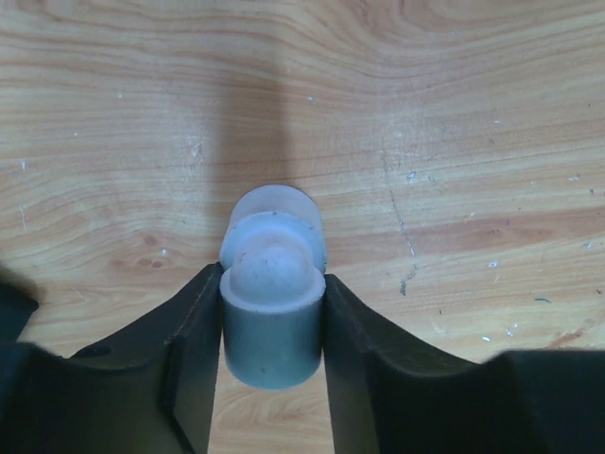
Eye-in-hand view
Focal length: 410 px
closer: point (309, 176) or point (500, 313):
Point (309, 176).
closer: point (379, 20) or point (320, 416):
Point (379, 20).
closer: point (566, 165) or point (596, 295):
Point (566, 165).
